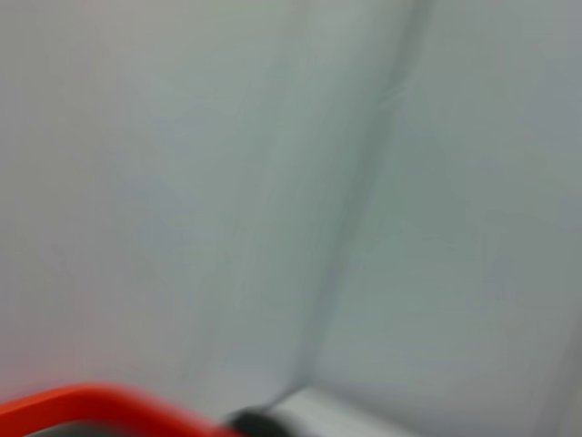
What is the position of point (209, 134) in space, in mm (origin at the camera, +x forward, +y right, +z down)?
(491, -67, -78)

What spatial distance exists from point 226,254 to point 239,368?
203 millimetres

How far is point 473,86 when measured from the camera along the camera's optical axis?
78.2 cm

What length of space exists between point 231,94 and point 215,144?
4.7cm

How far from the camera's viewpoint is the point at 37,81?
31.5cm

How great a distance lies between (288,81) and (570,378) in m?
0.554

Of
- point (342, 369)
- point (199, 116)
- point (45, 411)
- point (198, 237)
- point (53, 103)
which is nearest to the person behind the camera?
point (53, 103)

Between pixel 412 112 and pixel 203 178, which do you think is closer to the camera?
pixel 203 178

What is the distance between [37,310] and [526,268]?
2.100 feet

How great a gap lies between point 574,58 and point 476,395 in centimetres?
48.3

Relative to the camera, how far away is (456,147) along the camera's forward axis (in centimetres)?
79.5

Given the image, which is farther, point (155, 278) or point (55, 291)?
point (155, 278)

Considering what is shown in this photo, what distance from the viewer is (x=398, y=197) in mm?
827

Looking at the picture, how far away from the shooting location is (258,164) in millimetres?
598

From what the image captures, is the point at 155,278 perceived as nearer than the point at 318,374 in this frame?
Yes

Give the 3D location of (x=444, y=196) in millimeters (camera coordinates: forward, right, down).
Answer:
(805, 231, -38)

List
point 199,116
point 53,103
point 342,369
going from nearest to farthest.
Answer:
point 53,103, point 199,116, point 342,369

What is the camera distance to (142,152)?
417 mm

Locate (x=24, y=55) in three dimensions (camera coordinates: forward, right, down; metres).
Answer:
(0.302, -0.141, -0.090)

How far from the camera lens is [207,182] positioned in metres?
0.516

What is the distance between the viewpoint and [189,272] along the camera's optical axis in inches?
21.40

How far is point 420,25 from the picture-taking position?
2.588 ft

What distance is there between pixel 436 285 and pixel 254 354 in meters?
0.286
